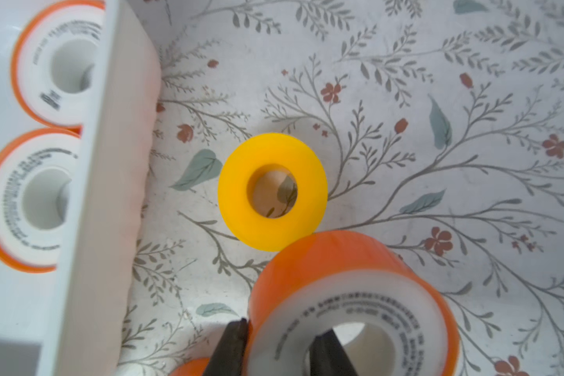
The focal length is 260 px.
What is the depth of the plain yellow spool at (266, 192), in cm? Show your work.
True size ~ 5.8 cm
Opposite edges: (222, 216), (321, 164)
Apparent size = sqrt((321 - 222)**2 + (216 - 164)**2) = 112 px
Distance = focal length * true size / apparent size = 260 * 5.8 / 112 = 13.5 cm
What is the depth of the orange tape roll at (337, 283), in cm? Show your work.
True size ~ 6.9 cm
Opposite edges: (250, 329), (457, 329)
Apparent size = 457 - 250 = 207 px
Distance = focal length * true size / apparent size = 260 * 6.9 / 207 = 8.7 cm
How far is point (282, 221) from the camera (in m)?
0.137
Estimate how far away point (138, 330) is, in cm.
15.6
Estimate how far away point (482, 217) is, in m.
0.158
